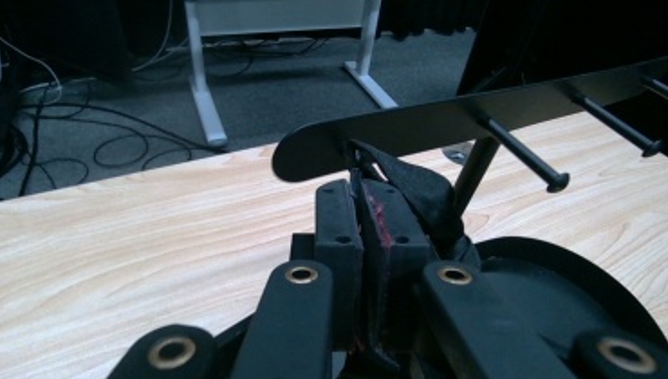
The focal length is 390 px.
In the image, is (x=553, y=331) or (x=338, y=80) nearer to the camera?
(x=553, y=331)

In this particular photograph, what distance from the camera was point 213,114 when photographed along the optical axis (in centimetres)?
143.6

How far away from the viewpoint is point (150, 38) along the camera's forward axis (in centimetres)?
168.4

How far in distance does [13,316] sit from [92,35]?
1.354 m

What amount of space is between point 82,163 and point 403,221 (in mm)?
1434

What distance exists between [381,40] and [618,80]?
2.122 meters

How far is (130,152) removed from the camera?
131.0 cm

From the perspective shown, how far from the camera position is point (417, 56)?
208.6 centimetres

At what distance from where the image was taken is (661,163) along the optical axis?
0.490 meters

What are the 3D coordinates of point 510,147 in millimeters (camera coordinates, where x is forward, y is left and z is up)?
(152, -67, 16)

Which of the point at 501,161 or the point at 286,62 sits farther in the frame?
the point at 286,62

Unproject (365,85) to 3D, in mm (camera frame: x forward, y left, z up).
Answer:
(1760, -139, 463)

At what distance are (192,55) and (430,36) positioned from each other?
1.434 m

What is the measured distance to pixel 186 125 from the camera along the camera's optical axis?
1.450 metres

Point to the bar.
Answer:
(475, 114)

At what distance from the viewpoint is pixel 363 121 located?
0.124 meters

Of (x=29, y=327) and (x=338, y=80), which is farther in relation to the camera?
(x=338, y=80)

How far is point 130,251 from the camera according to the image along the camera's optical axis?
31.0 centimetres
